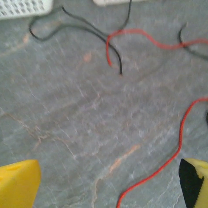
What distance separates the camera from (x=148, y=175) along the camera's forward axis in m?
0.224

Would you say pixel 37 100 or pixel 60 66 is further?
pixel 60 66

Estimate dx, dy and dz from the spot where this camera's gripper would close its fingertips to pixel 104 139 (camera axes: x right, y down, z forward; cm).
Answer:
(-0.2, 1.5, 14.5)

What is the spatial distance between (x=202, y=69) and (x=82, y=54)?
0.721ft

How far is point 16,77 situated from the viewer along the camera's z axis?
0.266 meters

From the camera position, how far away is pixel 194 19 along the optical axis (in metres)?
0.363

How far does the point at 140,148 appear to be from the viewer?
0.782 ft

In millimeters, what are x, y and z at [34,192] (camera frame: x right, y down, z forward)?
(-37, 47, 91)

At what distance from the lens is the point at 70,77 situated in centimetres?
27.5

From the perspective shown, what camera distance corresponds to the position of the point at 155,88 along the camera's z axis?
28.1 cm

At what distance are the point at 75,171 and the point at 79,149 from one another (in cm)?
2.8

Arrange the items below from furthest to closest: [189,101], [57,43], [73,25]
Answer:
[73,25]
[57,43]
[189,101]

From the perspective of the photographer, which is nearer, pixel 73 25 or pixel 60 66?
pixel 60 66

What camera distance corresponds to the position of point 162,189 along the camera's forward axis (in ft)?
0.717

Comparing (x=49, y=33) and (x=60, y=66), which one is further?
(x=49, y=33)

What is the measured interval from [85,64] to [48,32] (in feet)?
0.321

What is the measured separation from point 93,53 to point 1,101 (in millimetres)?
165

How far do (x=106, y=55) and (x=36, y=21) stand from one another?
14.8 cm

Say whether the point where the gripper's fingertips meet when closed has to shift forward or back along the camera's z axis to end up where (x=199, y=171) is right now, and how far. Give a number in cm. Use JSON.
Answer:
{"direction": "back", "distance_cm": 2.1}

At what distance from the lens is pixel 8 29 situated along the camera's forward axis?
0.997ft

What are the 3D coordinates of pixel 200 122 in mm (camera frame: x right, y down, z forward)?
(151, 29, 263)

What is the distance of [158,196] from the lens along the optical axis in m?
0.215

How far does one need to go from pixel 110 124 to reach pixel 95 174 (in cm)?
7.0

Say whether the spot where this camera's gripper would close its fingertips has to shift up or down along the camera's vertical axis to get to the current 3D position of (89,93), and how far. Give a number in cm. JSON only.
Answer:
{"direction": "up", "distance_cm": 5.1}

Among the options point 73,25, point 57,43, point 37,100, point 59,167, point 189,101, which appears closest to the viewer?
point 59,167

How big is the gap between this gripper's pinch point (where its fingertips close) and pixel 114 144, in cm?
14.6

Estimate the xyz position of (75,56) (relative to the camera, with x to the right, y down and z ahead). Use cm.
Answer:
(-4.9, -8.2, 29.4)
